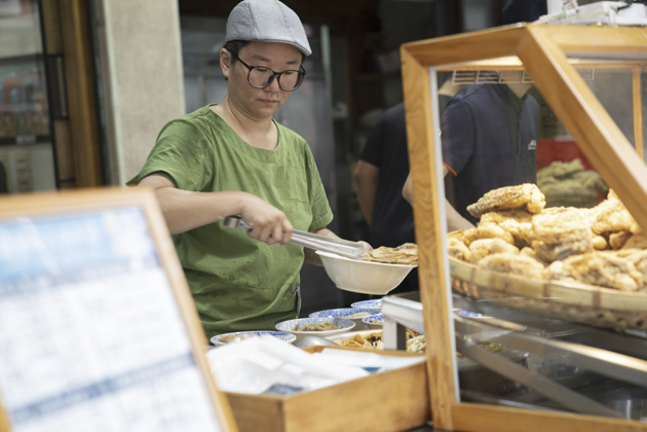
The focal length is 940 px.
> Determine whether the blue and white patterned bowl @ x=254, y=333 or the metal tongs @ x=310, y=241 is larger by longest dimension.
metal tongs
> Ignoring perspective, which is bigger, the black-framed glasses @ x=269, y=75 or the golden fried food @ x=509, y=200?
black-framed glasses
